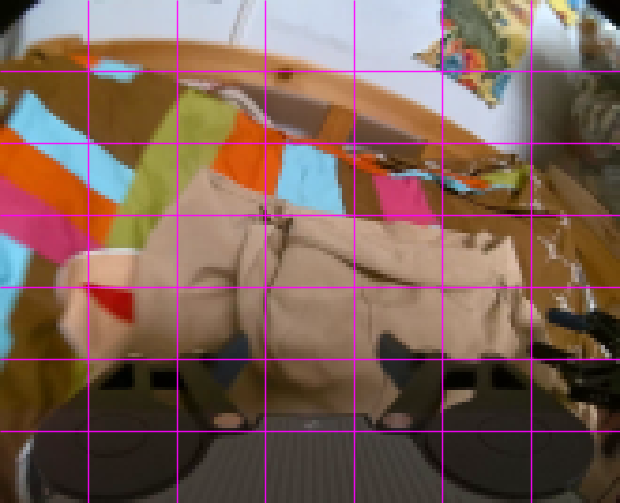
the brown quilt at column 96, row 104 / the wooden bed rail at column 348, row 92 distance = 36.4 cm.
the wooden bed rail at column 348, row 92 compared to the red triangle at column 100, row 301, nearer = The red triangle.
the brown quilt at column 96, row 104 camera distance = 19.3 cm.
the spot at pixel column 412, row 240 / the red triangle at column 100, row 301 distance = 32.7 cm.
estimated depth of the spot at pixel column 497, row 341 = 24.3 cm.
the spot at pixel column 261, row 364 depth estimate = 18.7 cm.
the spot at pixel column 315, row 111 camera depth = 41.8 cm.
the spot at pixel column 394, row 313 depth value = 22.4 cm.
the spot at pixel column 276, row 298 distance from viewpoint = 21.1 cm.
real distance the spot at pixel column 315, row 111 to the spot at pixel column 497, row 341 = 41.8 cm.
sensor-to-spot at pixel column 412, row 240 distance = 32.4 cm.
